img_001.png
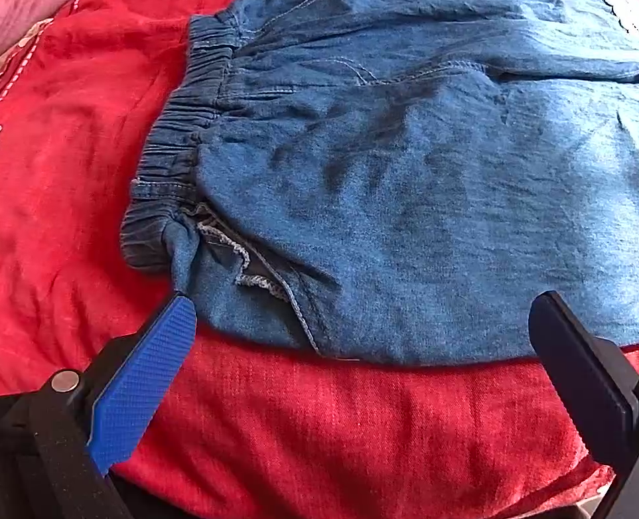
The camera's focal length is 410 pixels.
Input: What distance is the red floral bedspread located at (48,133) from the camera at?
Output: 24.0 cm.
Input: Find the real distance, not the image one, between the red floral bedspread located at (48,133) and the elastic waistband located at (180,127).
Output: 12.6 cm.
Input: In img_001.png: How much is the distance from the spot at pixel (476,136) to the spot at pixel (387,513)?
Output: 20.8 cm.
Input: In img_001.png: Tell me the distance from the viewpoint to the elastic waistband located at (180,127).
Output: 20.9 cm.
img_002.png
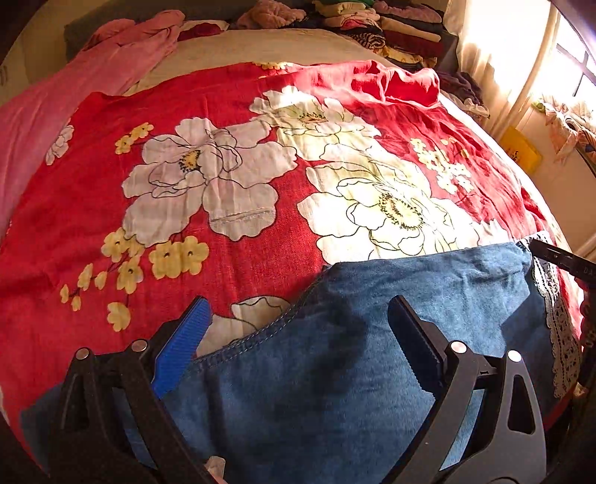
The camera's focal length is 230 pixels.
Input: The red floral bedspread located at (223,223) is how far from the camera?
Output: 15.4 cm.
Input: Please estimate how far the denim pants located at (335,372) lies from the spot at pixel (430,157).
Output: 26.8 cm.
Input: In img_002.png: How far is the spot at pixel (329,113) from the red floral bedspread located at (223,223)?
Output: 20.6 cm.
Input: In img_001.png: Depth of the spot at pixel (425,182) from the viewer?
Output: 20.1 cm.
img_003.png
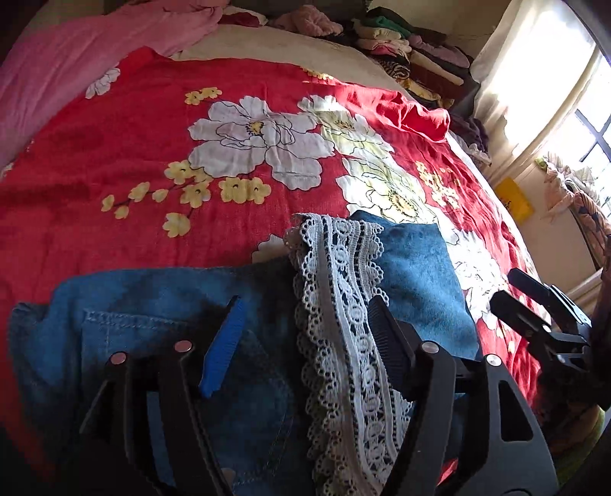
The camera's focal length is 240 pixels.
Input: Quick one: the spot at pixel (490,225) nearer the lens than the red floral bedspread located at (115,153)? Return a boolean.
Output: False
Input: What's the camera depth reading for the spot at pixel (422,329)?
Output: 15.4 cm.
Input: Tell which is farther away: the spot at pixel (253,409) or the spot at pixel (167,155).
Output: The spot at pixel (167,155).
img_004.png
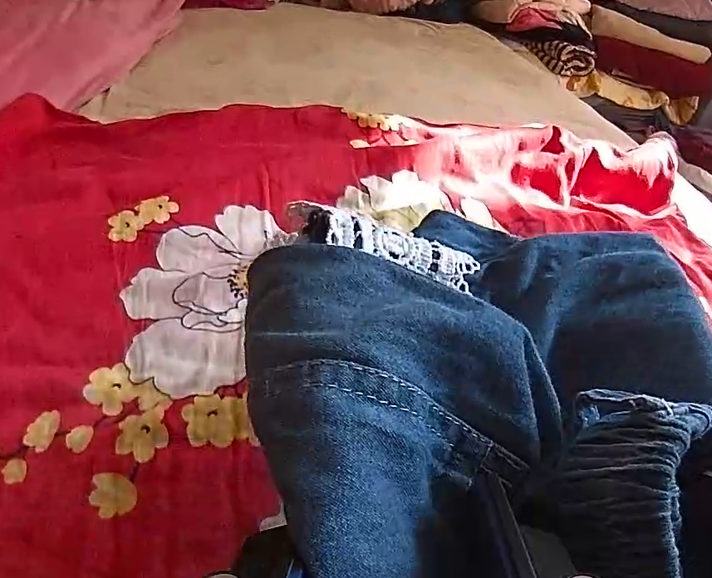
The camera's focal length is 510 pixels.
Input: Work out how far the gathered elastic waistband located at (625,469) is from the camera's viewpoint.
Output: 10.4 cm.
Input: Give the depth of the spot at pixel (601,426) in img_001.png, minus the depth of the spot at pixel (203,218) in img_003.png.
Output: -10.1 cm.
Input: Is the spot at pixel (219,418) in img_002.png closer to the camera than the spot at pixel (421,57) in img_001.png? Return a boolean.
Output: True
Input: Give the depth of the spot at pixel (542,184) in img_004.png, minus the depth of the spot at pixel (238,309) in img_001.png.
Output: 29.2 cm.
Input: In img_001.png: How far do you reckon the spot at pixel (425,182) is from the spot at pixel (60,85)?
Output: 31.2 cm.
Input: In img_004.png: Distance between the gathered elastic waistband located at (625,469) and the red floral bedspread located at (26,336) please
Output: 28.4 cm.
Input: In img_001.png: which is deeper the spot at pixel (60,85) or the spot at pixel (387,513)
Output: The spot at pixel (60,85).
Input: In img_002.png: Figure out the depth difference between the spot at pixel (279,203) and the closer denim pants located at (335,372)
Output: 6.4 cm.
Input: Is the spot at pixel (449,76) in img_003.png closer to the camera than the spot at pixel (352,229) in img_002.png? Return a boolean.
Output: False
